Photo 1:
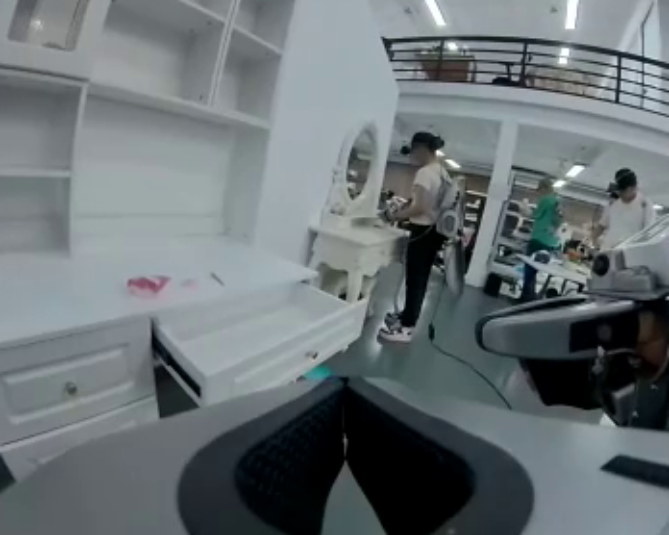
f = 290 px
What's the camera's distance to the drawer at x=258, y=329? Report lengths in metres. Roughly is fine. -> 0.9
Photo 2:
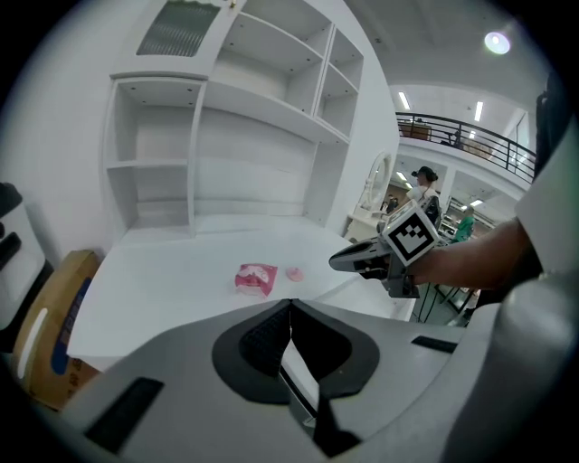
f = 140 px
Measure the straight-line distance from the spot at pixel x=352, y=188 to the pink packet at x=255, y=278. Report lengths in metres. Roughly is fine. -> 1.3
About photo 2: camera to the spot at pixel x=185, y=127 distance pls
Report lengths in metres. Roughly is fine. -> 0.4
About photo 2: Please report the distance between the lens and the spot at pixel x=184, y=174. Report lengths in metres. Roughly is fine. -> 0.5
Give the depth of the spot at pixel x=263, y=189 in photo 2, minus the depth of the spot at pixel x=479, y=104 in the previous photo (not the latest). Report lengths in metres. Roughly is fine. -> -2.9
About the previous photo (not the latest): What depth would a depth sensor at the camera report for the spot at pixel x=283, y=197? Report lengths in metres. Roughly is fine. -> 1.7
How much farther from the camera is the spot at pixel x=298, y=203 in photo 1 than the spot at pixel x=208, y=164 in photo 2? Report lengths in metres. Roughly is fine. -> 1.3
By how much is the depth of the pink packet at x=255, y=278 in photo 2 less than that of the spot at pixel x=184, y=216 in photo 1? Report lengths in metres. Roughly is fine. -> 0.9
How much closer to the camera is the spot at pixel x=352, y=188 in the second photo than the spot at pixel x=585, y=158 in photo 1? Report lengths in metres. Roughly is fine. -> 2.8
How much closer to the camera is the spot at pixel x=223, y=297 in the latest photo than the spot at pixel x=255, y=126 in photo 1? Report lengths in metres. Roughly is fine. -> 0.8
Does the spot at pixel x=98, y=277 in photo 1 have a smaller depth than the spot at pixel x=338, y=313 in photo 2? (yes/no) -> no
